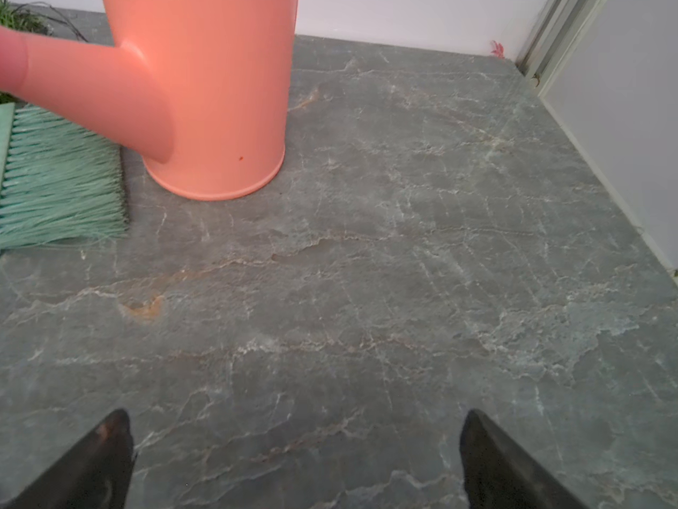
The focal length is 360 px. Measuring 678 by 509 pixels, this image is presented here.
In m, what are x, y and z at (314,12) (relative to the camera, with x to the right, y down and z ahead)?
(-0.027, -0.240, 0.367)

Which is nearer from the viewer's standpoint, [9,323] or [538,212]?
[9,323]

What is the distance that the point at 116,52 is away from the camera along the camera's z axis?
0.138 meters

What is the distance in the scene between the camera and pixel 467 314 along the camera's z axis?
20.1 cm

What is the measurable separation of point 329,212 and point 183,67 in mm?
112

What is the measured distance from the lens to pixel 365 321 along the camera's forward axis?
18.7cm

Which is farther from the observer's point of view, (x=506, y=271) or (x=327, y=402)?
(x=506, y=271)

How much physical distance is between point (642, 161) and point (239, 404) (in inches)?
14.25

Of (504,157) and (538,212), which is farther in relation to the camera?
(504,157)

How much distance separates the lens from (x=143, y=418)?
0.463 feet

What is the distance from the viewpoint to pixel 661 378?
203mm

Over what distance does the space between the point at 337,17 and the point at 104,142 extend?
280 millimetres

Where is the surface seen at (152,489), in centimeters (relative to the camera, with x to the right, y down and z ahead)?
(-6.9, 8.0, 13.0)

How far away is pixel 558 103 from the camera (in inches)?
16.03

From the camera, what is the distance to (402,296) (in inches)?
7.85

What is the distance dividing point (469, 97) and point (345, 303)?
9.48 inches

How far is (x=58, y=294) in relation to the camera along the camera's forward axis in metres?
0.159

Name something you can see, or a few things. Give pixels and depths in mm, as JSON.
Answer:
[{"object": "pink watering can", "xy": [198, 60], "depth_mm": 143}]
